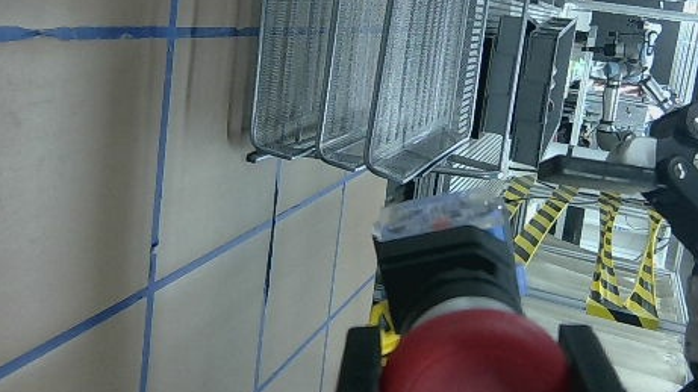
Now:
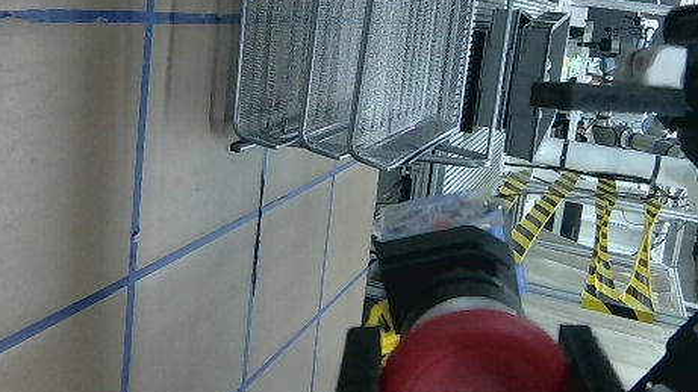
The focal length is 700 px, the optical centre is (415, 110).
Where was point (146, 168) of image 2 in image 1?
[166, 180]
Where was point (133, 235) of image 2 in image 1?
[153, 246]
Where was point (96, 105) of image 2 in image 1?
[120, 119]
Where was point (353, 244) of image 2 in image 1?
[361, 253]
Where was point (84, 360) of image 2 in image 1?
[104, 371]
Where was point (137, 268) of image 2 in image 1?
[156, 279]
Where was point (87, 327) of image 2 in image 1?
[108, 338]
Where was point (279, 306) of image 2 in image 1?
[290, 313]
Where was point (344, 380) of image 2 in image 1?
on the gripper
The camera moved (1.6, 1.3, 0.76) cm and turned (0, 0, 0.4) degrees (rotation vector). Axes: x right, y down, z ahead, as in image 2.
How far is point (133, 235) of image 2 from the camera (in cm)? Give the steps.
Same point in image 1: (153, 246)
Lens distortion: small
Corrected for the turn = (153, 246) rotated by (0, 0, -0.4) degrees = (154, 248)
Parallax in x = 154 - 133 = 21 px
Pixels from centre = 154 - 415 = -261 px
Depth = (focal length * move right - pixels from centre * move ahead) / parallax = (700 * 1.6 - (-261) * 0.76) / 21 = (1120 - (-198.36)) / 21 = 1318.36 / 21 = 62.8 cm
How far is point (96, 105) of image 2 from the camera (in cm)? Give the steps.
Same point in image 1: (120, 119)
Lens distortion: small
Corrected for the turn = (120, 119) rotated by (0, 0, -0.4) degrees = (120, 121)
Parallax in x = 120 - 96 = 24 px
Pixels from centre = 120 - 415 = -295 px
Depth = (focal length * move right - pixels from centre * move ahead) / parallax = (700 * 1.6 - (-295) * 0.76) / 24 = (1120 - (-224.2)) / 24 = 1344.2 / 24 = 56.0 cm
